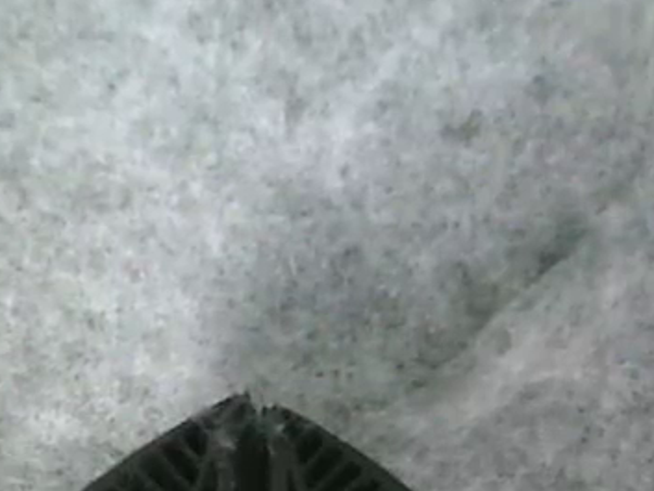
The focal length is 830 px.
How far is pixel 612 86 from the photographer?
11.2 cm

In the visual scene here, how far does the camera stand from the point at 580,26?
0.11 metres

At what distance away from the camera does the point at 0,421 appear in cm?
11.8

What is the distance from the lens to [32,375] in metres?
0.12

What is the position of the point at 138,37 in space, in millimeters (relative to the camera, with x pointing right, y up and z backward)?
(-24, 26, -108)

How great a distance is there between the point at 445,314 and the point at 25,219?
0.06 m

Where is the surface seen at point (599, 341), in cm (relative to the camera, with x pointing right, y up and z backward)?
(3.9, -1.4, -11.9)

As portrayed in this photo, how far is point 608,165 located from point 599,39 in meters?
0.02

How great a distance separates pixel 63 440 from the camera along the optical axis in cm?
11.9

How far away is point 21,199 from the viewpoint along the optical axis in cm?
11.2

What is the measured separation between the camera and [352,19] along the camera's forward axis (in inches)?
4.29

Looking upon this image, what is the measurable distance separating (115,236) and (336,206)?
0.03m

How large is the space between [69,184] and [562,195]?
0.07 metres

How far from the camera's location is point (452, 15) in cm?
10.9

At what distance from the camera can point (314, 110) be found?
0.11 metres

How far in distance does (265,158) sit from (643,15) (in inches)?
2.05

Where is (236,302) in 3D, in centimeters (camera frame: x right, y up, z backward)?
(-1.3, -0.8, -11.7)

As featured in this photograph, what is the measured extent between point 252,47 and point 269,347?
0.134ft
